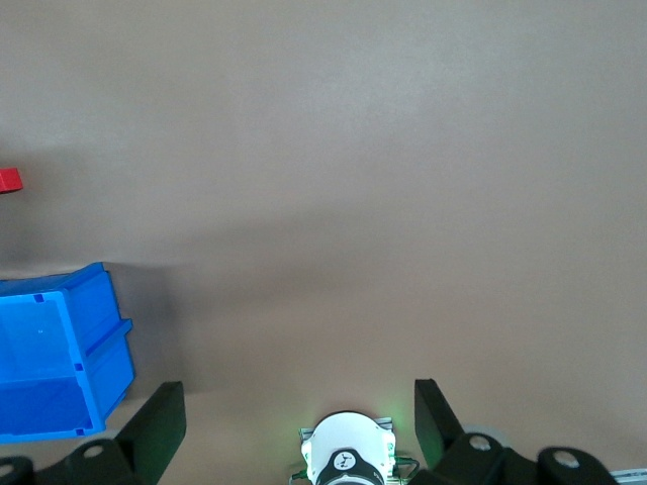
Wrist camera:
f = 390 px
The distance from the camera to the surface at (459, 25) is 593 mm.
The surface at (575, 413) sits 763 mm from the camera.
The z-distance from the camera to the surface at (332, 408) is 776 mm.
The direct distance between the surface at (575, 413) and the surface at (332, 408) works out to 480 mm.
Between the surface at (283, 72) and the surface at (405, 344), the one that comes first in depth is the surface at (283, 72).
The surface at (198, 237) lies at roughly 693 mm from the camera.
